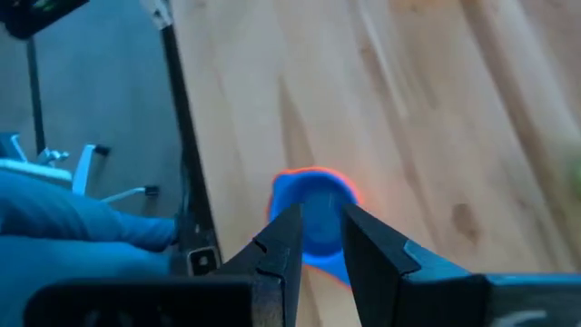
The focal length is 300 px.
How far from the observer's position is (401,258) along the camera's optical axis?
65 mm

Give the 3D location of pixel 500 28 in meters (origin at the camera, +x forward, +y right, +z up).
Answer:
(0.272, 0.192, 0.127)

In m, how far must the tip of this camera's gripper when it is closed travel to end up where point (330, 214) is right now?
0.145

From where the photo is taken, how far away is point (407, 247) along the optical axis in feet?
0.230

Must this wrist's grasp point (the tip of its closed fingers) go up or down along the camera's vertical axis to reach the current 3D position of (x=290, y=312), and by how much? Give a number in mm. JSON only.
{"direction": "down", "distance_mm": 17}

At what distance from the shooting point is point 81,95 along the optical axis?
155.6cm

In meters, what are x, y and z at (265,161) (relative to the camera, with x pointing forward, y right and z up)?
(0.330, -0.034, 0.004)

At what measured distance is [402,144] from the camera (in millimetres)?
287

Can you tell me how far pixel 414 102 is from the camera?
289 millimetres

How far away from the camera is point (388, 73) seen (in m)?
0.299

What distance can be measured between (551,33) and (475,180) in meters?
0.147

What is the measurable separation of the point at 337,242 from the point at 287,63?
0.206m

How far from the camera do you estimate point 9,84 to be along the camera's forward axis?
1.753m

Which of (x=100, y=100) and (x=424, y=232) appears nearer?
(x=424, y=232)

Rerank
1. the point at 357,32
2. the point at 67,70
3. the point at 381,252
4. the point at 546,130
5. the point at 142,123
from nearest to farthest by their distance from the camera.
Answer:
the point at 381,252 < the point at 546,130 < the point at 357,32 < the point at 142,123 < the point at 67,70

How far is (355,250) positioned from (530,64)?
286 millimetres

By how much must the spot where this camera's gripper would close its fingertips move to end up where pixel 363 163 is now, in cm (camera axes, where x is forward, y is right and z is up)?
(18.8, 5.8, 2.0)

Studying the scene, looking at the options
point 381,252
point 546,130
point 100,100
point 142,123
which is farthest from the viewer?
point 100,100

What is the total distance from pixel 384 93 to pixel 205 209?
0.238 metres

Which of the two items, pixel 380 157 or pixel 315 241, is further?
pixel 380 157

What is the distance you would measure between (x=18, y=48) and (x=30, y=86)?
0.295 meters

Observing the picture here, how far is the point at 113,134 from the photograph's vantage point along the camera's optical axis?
1.454 metres

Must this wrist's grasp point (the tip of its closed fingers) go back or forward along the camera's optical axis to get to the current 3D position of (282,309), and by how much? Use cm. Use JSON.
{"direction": "back", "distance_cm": 5.3}

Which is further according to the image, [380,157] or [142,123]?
[142,123]

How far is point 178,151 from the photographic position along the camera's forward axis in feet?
1.209

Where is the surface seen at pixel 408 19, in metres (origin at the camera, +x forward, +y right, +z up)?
(0.299, 0.115, 0.149)

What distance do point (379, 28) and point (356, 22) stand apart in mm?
26
